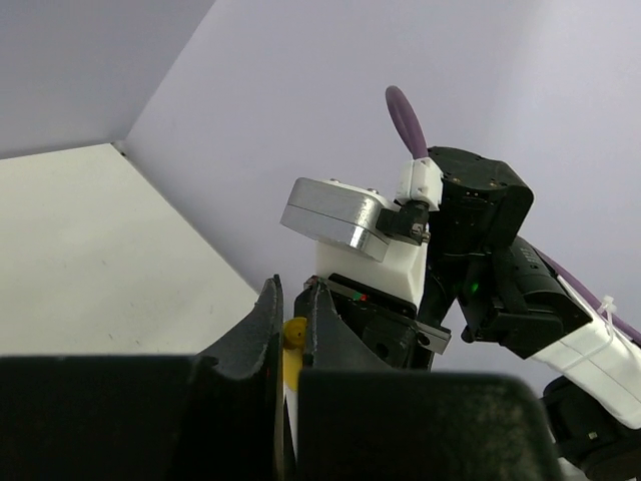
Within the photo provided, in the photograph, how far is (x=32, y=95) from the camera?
1.735 ft

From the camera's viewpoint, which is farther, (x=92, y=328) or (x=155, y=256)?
(x=155, y=256)

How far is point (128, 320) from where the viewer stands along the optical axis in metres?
0.542

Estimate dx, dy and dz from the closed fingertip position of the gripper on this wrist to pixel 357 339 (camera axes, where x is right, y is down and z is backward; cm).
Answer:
(1.5, 0.5, 5.7)

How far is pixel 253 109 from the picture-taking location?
0.710m

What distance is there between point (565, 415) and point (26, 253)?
670mm

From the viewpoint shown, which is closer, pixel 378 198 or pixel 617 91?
pixel 378 198

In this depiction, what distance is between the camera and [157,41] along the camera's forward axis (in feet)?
2.091

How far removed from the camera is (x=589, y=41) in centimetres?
54.7

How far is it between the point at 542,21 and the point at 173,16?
1.826 feet

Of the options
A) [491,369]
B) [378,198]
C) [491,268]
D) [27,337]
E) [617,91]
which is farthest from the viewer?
[491,369]

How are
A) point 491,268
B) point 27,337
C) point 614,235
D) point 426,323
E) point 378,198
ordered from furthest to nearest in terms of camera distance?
point 614,235, point 27,337, point 491,268, point 426,323, point 378,198

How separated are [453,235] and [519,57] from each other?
1.593 ft

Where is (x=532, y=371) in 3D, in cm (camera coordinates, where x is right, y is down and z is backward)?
(40.6, 24.4, -73.9)

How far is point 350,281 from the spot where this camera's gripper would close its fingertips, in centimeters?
6.3

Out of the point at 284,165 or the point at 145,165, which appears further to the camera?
the point at 145,165

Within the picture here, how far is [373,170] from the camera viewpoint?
27.24 inches

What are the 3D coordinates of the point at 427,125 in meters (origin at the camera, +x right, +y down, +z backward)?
(0.178, -0.193, -0.643)

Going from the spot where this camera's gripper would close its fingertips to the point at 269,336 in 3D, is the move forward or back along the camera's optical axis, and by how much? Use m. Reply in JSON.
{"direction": "back", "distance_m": 0.058}

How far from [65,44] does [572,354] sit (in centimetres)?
66.2

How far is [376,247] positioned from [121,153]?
30.09 inches

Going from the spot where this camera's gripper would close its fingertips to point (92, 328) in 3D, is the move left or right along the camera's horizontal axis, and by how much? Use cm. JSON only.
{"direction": "left", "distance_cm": 28.5}

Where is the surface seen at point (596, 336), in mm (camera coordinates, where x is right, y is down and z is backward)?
(206, 69, -288)

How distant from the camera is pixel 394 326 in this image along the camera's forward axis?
18.3cm

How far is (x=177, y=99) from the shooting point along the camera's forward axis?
2.426 ft

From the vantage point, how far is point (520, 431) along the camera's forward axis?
3.1cm

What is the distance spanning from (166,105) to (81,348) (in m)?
0.480
